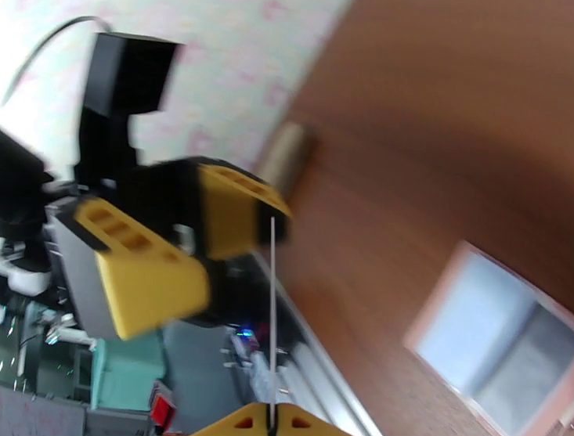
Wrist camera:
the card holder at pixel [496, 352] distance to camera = 18.7 cm
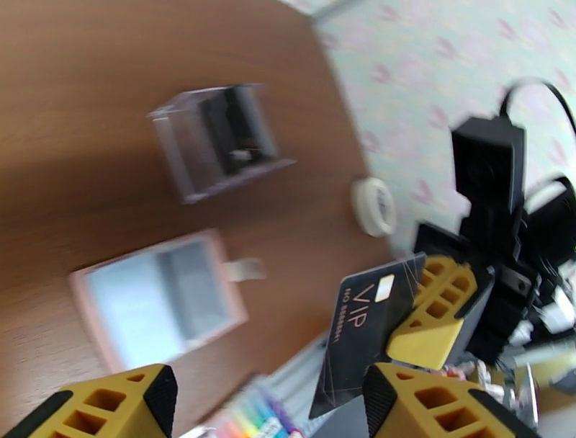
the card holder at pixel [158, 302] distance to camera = 24.3 cm
